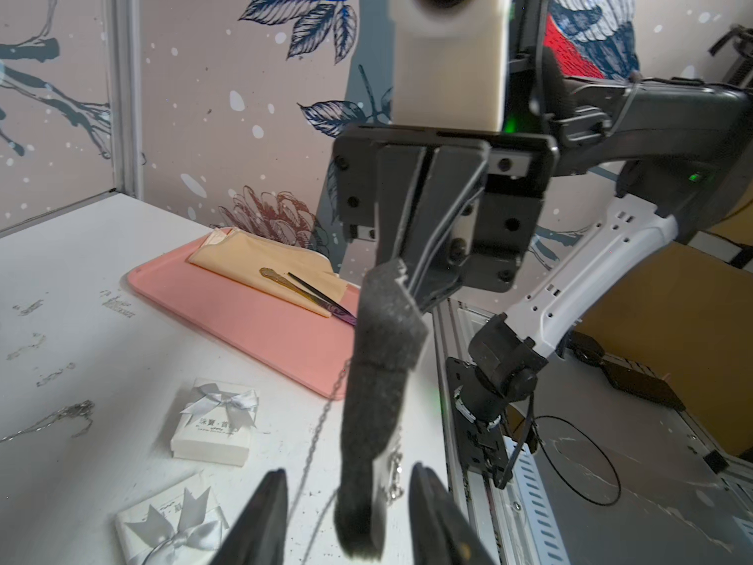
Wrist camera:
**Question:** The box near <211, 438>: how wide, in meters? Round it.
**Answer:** ~0.07 meters

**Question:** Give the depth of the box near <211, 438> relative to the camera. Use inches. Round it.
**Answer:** ~13 inches

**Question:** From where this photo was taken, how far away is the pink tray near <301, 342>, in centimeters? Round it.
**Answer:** ~52 centimeters

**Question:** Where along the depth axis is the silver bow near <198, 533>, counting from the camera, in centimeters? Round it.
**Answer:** ~28 centimeters

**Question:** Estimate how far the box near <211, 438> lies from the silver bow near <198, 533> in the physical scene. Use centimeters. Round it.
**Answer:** ~7 centimeters

